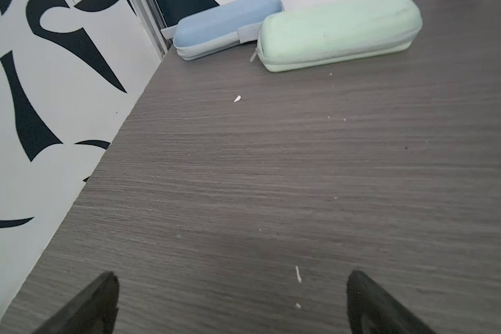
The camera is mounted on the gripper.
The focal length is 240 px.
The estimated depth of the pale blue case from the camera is 364 mm.
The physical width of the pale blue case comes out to 69 mm.
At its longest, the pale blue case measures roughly 176 mm.
